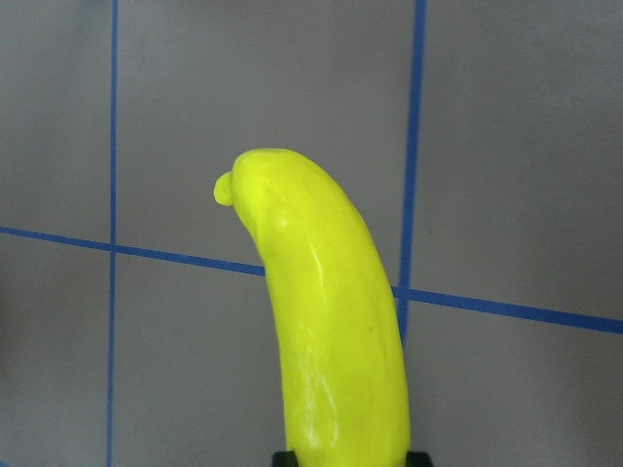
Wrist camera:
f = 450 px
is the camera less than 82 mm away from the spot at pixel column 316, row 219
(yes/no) no
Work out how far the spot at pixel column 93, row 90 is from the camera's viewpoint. Approximately 59.8 cm.
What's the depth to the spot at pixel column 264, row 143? Maybe 46.9 cm.
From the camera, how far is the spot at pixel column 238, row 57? The camera is 48.1 cm from the spot at pixel column 238, row 57.
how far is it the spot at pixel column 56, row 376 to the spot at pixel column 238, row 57 About 53.5 cm apart.
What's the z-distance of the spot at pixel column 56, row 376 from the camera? That's 66.6 cm.
